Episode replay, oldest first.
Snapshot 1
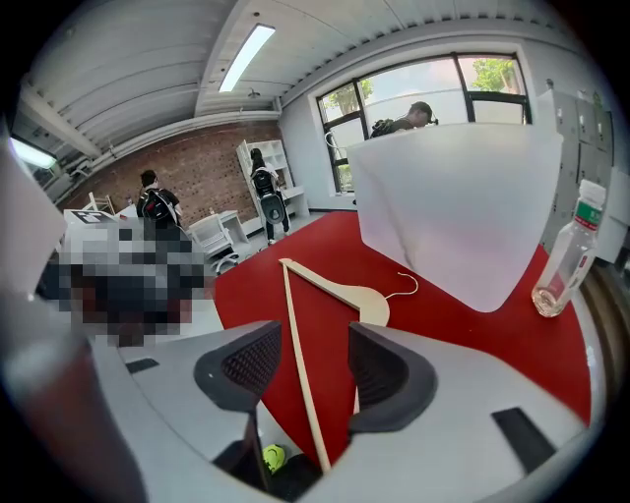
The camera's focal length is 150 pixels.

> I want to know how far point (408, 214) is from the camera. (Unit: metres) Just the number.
0.210
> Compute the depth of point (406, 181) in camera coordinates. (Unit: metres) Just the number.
0.187
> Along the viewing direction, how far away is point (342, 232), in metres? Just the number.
0.477
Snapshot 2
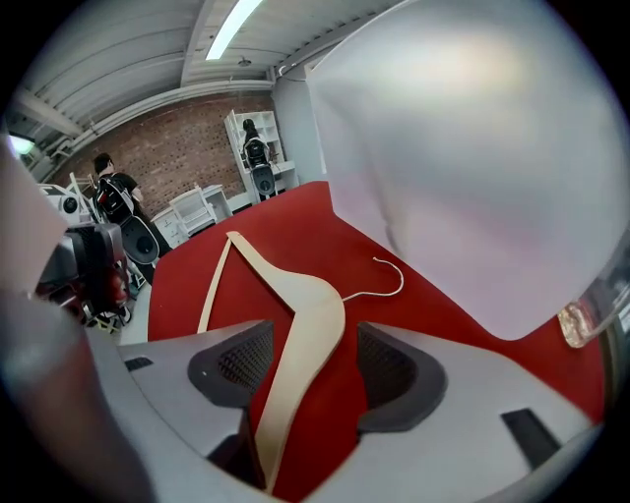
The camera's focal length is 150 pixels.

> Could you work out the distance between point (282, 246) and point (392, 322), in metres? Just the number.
0.179
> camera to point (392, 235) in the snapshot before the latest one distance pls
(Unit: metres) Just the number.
0.266
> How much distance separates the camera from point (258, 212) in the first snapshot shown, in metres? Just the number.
3.278
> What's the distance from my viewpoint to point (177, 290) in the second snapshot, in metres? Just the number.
0.181
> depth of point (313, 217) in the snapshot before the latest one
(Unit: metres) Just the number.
3.472
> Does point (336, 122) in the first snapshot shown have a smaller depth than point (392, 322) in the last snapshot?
No
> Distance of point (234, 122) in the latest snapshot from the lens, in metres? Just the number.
2.019
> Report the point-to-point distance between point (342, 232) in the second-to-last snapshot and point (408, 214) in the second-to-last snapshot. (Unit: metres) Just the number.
0.274
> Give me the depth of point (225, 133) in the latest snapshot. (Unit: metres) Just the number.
2.218
